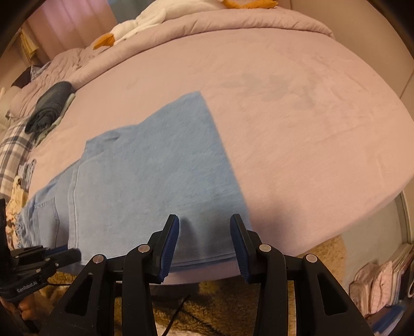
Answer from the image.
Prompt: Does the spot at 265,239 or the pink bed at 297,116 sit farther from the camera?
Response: The pink bed at 297,116.

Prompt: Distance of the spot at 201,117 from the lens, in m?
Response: 0.187 m.

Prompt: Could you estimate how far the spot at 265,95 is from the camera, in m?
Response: 0.209 m.

